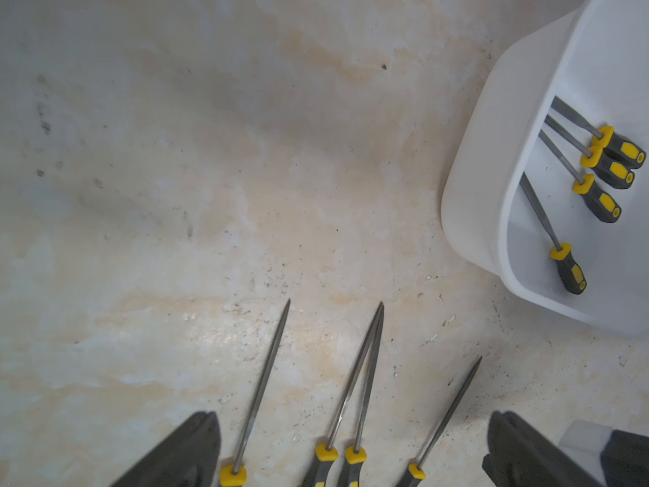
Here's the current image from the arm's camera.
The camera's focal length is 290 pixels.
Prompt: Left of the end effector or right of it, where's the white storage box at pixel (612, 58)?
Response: It's right for the white storage box at pixel (612, 58).

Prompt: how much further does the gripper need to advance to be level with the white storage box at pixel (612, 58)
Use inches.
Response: Around 6 inches forward.

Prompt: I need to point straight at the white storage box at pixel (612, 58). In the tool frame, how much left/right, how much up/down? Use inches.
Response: The in-plane displacement from the gripper axis to the white storage box at pixel (612, 58) amounts to 7 inches right and 4 inches up.

